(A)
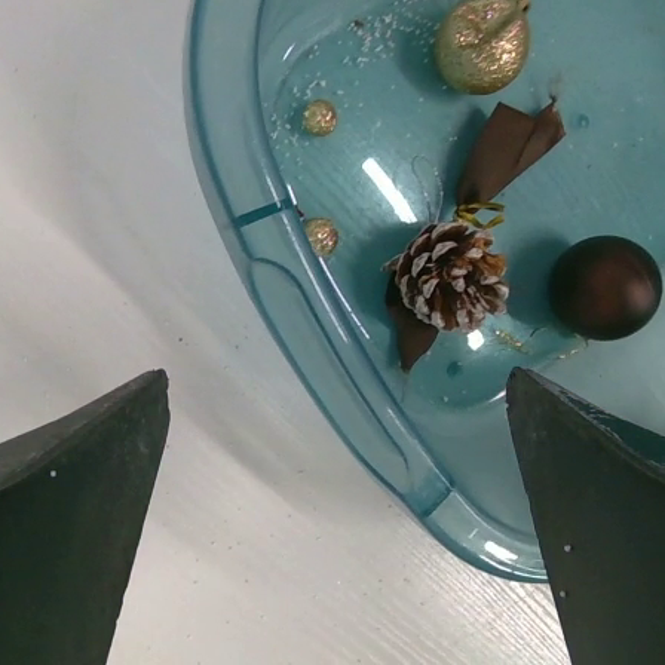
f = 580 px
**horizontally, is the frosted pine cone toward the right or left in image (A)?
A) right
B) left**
A)

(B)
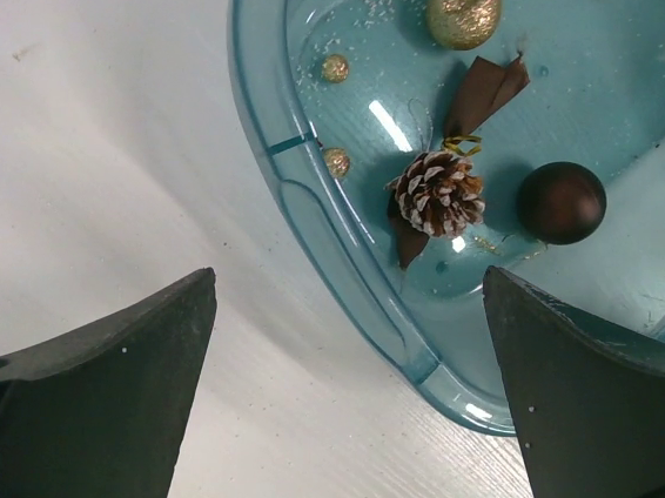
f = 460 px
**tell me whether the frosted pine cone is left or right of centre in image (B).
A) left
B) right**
B)

